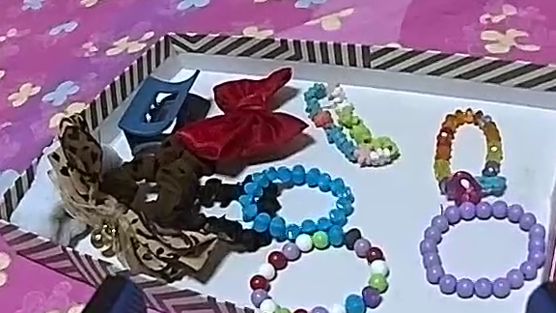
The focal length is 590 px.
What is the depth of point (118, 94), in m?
0.43
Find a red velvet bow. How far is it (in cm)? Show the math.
Location: (247, 132)
Edges: (177, 138), (277, 111)
Apparent span = √((277 - 177)² + (138 - 111)²) = 104 px
True span ≈ 6.9 cm
Distance from the camera = focal length · true span / apparent span = 590 · 6.9 / 104 = 39.1 cm
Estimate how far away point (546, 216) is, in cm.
31.5
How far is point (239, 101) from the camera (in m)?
0.42
